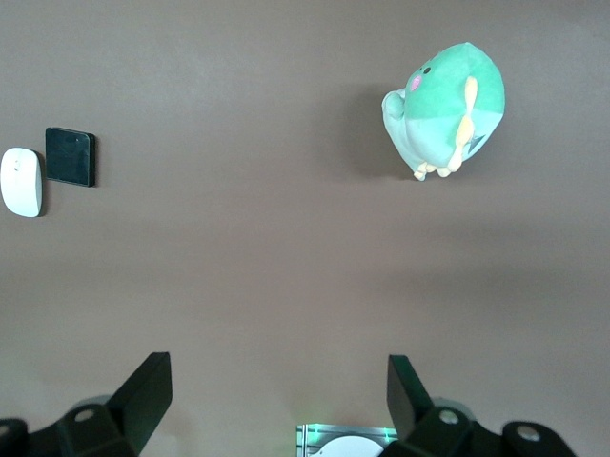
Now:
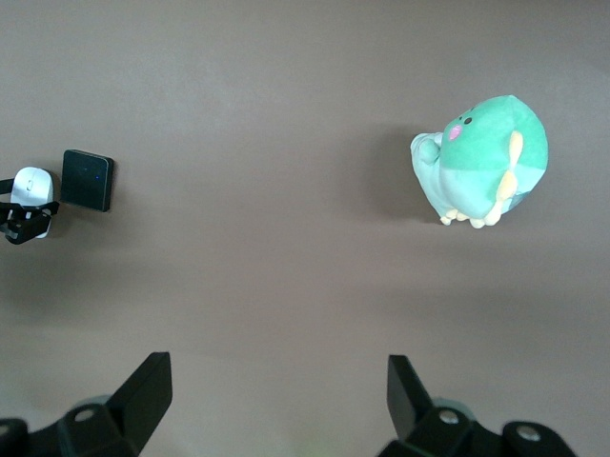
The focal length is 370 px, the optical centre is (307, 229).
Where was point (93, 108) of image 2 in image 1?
[71, 84]
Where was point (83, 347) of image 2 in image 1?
[82, 320]
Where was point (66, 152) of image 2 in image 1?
[47, 130]
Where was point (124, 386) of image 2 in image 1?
on the gripper
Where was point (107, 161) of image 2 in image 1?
[88, 137]
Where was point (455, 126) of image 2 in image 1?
[415, 77]
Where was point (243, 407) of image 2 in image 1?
[238, 368]
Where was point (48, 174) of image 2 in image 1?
[33, 154]
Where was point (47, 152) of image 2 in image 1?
[29, 131]
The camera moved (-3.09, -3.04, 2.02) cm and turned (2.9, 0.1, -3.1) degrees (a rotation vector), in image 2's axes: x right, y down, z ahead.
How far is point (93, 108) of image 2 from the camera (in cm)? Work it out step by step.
Match in image 1: (71, 84)
Lens distortion: small
Without the rotation = (71, 84) rotated by (-2.9, -0.1, 3.1) degrees = (82, 93)
Disparity in y = 93 - 108 = -15 px
Pixels from centre = 93 - 229 = -136 px
Depth = (focal length * move down - pixels from centre * move ahead) / disparity = (370 * (-3.04) - (-136) * 2.02) / (-15) = (-1124.8 - (-274.72)) / (-15) = -850.08 / (-15) = 56.7 cm
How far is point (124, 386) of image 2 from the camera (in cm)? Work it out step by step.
Match in image 1: it moves with the camera, so can't triangulate
Depth: about 12.2 cm
